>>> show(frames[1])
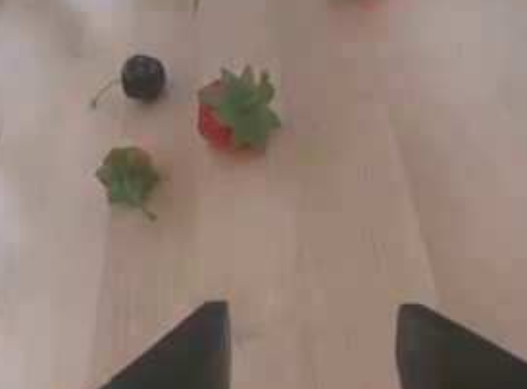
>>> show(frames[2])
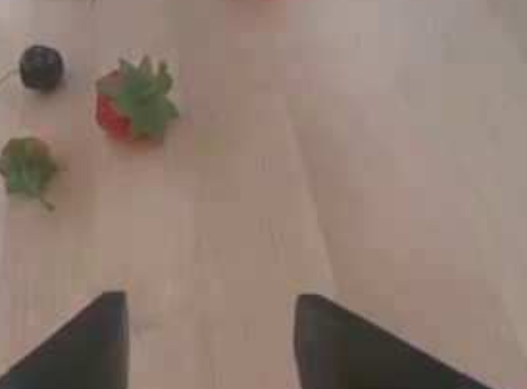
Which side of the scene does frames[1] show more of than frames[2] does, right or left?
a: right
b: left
b: left
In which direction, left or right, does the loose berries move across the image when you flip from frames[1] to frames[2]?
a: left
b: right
a: left
